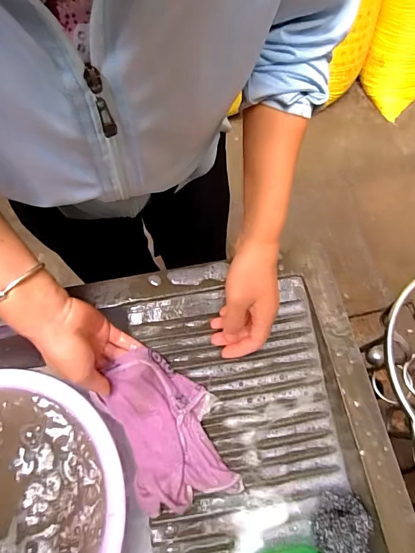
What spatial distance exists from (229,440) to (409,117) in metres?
1.742

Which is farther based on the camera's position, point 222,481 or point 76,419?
point 76,419

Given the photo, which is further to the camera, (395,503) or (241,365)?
(241,365)

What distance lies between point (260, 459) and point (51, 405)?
28.8cm

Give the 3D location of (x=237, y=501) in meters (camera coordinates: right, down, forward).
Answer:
(0.036, 0.255, 0.451)

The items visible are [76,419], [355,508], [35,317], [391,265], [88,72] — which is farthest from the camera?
[391,265]

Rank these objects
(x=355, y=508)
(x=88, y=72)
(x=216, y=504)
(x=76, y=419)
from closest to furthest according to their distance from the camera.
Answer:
(x=88, y=72), (x=355, y=508), (x=216, y=504), (x=76, y=419)

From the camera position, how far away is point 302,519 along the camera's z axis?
438 mm

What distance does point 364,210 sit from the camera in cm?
149.0

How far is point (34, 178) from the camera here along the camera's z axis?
0.299 m

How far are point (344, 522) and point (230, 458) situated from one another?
13.3cm

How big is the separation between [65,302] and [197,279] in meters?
0.163

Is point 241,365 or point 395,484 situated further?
point 241,365

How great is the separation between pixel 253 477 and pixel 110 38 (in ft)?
1.481

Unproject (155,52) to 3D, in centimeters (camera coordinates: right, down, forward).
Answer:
(-3.0, -13.1, 21.3)

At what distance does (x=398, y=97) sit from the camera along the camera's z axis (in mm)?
1631

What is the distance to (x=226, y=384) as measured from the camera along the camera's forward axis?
47.4 cm

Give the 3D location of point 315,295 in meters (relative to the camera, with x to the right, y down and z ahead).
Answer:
(0.137, 0.022, 0.478)

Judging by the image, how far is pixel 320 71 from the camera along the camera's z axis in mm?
324

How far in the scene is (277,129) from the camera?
1.141 feet

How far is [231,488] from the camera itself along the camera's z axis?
1.463ft

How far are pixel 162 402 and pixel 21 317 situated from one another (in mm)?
190

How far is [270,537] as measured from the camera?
17.20 inches
